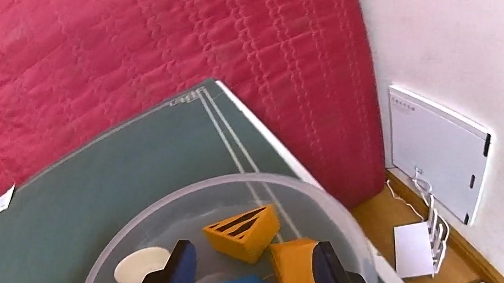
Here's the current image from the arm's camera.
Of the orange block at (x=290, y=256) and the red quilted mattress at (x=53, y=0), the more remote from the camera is the red quilted mattress.
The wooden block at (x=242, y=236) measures 5 centimetres across.
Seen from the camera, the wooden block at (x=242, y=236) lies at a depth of 20 centimetres.
